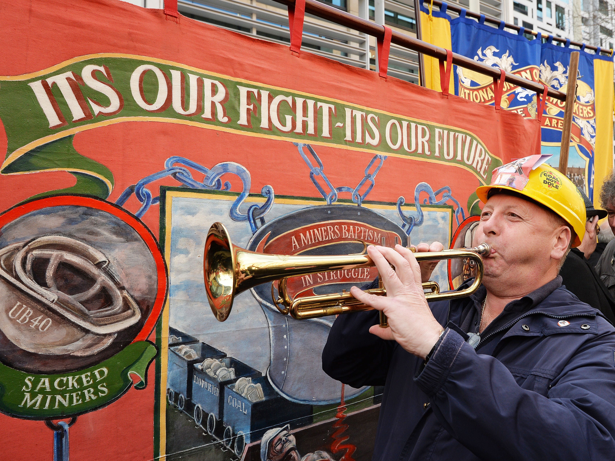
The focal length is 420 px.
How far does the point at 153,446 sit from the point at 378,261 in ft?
4.54

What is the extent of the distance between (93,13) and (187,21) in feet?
1.37

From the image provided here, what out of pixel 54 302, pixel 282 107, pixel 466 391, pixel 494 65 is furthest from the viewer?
pixel 494 65

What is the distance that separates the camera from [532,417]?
1212 mm

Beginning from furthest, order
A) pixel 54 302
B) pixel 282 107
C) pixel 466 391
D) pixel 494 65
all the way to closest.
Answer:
pixel 494 65
pixel 282 107
pixel 54 302
pixel 466 391

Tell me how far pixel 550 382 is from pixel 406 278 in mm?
597

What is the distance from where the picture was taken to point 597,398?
1271mm

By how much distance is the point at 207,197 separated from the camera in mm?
2095

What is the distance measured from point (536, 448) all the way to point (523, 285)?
0.80m

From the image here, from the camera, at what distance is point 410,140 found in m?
2.99

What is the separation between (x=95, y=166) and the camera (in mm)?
1801

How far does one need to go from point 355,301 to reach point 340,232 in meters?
0.89

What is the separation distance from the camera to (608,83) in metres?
5.78

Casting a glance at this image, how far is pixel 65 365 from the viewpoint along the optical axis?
1.71 metres

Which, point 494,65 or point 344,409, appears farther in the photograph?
point 494,65

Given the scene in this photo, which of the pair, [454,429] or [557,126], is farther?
[557,126]

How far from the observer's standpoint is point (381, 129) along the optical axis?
9.23 ft

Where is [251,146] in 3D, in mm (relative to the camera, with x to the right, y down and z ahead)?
(-303, -449, 2232)

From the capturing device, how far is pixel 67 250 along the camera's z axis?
1738mm

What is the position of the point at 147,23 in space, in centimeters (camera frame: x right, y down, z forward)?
(-74, -96, 192)

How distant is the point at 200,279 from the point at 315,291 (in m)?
0.76

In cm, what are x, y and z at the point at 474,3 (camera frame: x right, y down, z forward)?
(281, -381, 704)
